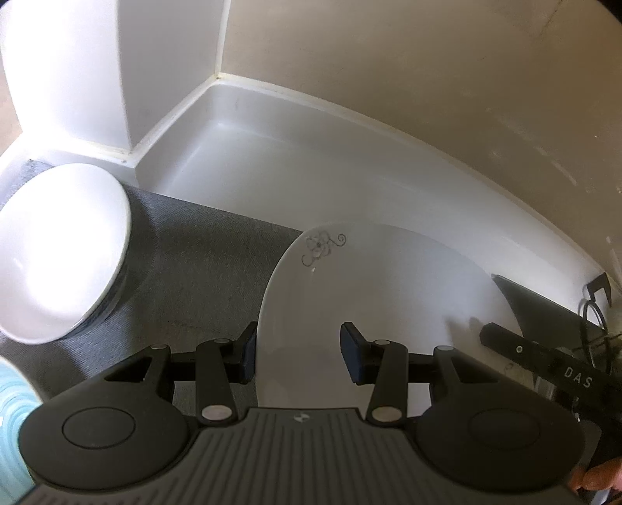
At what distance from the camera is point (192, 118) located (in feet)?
0.81

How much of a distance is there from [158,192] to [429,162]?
29.5 centimetres

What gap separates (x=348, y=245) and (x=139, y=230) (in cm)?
16.0

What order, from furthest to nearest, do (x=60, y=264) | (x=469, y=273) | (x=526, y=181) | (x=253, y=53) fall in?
1. (x=526, y=181)
2. (x=253, y=53)
3. (x=469, y=273)
4. (x=60, y=264)

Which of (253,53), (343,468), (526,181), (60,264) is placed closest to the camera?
(343,468)

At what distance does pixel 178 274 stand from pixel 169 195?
0.279ft

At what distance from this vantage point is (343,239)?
0.607 ft

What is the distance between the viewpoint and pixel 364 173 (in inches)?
12.26

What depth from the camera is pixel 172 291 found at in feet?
0.62

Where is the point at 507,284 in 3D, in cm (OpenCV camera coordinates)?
(24.8, 2.8, 28.3)

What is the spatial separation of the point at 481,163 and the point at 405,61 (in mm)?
160

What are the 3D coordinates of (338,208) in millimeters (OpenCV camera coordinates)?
(33, -52, 273)

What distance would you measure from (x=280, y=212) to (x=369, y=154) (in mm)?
136

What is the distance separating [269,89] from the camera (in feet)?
0.90

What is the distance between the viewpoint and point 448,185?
314 millimetres

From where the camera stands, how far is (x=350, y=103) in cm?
27.7

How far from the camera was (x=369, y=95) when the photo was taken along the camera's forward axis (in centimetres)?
26.3

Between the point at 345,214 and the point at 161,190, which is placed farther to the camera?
the point at 345,214

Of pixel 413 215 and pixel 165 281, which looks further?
pixel 413 215

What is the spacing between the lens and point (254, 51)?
0.24 meters

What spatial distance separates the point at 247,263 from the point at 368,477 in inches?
7.14

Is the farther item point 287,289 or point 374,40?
point 374,40

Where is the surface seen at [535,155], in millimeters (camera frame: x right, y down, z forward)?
(289, -133, 249)
